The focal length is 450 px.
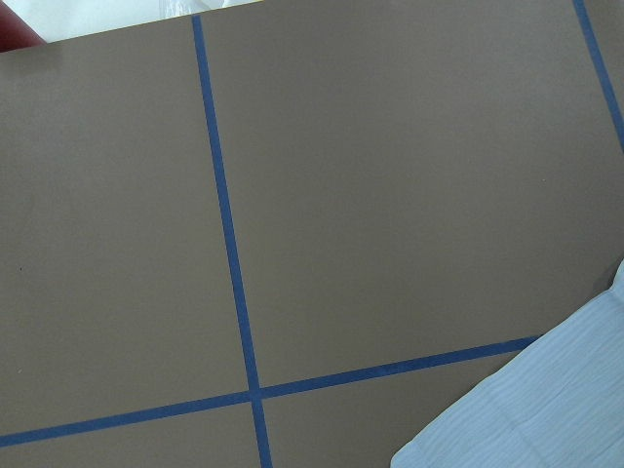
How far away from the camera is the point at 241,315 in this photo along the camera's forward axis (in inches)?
17.05

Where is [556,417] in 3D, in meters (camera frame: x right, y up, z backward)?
(0.219, -0.163, -0.407)

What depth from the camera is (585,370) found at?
1.354ft

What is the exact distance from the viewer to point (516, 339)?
0.422 metres

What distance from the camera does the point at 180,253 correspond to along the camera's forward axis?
44.5 centimetres

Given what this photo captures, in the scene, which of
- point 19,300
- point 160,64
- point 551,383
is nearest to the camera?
point 551,383

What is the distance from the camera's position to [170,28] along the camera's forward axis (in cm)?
48.5

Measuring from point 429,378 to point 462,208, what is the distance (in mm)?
165

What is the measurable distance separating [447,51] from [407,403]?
0.353 meters

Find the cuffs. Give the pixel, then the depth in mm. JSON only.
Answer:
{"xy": [546, 409], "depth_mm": 408}

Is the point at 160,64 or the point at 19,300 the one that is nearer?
the point at 19,300

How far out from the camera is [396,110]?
461 mm

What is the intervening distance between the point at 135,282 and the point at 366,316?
0.741 feet

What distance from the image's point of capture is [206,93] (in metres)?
0.472

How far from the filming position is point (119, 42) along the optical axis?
19.08 inches

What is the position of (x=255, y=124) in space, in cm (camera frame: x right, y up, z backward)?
(-5.8, 11.5, -46.4)

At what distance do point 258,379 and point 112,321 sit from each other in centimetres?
15.2

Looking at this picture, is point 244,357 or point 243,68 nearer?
point 244,357
